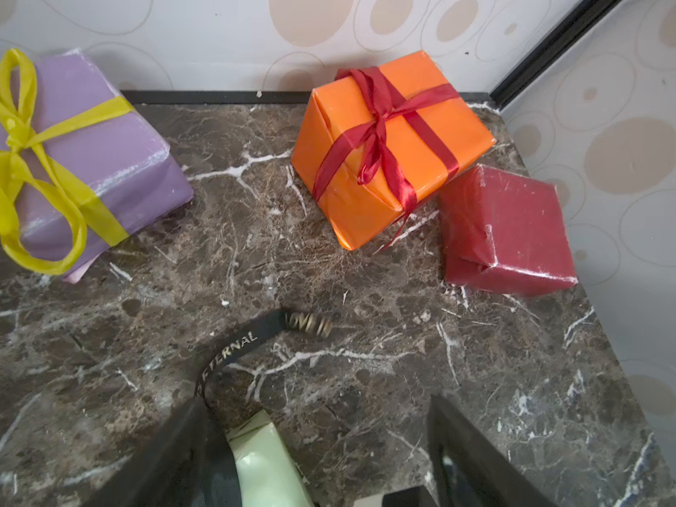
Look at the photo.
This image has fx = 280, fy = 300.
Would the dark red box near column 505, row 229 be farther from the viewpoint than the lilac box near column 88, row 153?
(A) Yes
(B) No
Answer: (A)
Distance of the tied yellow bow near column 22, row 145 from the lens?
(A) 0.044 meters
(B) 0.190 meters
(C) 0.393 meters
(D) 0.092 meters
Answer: (B)
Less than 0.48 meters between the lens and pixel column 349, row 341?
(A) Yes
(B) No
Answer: (A)
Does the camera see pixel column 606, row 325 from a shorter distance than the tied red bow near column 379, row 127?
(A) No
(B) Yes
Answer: (A)
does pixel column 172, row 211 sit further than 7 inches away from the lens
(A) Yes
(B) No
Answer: (A)
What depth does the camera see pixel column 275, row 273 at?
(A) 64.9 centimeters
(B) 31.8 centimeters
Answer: (B)
